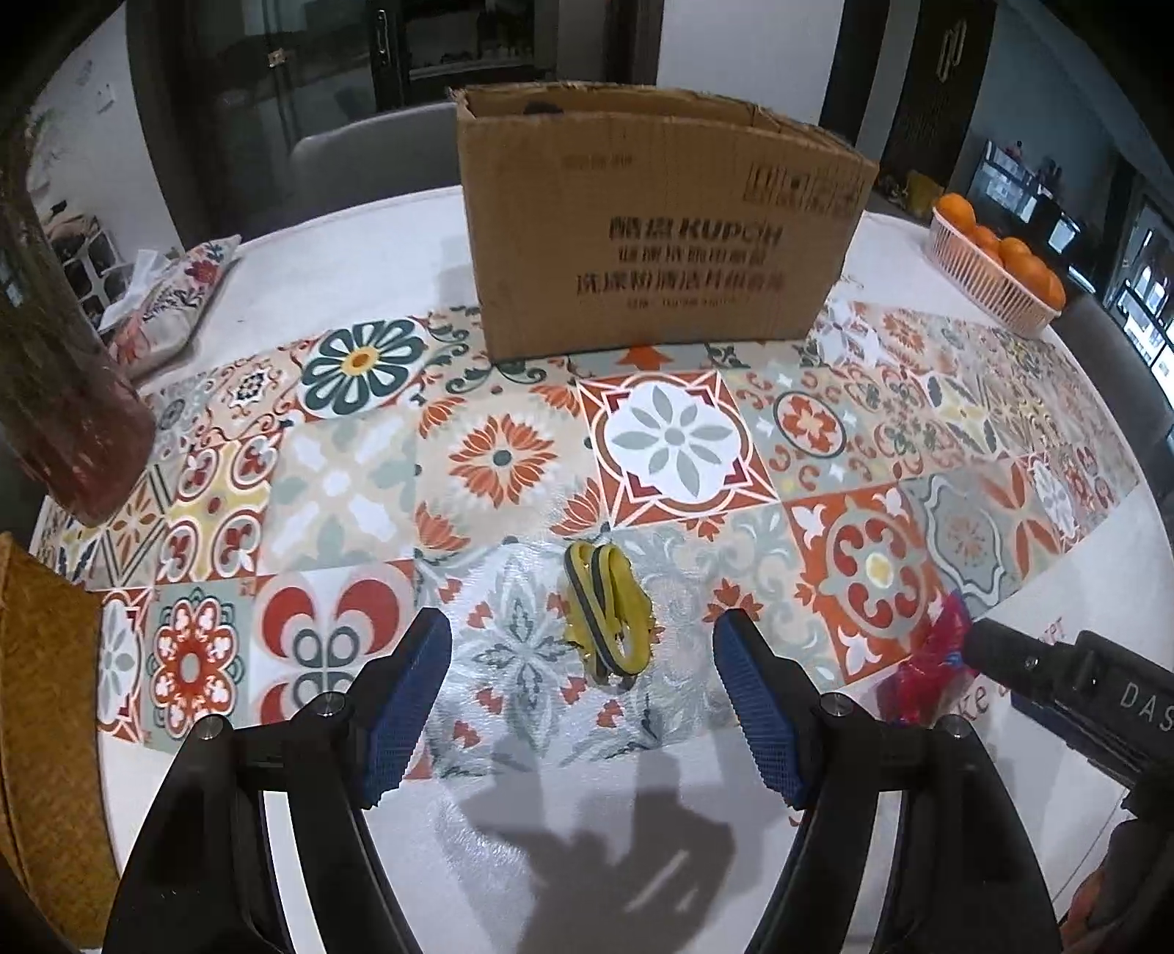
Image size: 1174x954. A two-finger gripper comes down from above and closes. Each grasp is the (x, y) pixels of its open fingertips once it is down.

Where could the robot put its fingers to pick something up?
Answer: [[555, 632], [671, 591]]

